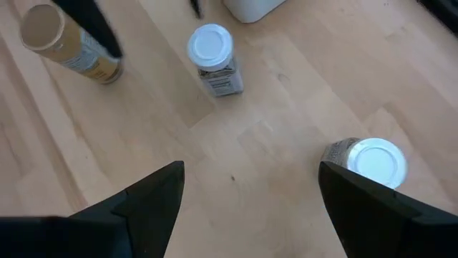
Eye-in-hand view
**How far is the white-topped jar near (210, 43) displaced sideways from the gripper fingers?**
Close to 3.0cm left.

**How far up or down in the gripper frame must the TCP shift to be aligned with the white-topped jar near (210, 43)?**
A correction of 5.6cm up.

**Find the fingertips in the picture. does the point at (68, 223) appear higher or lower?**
The point at (68, 223) is lower in the picture.

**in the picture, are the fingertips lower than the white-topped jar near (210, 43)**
Yes.

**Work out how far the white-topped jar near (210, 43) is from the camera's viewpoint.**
Approximately 22.3cm.

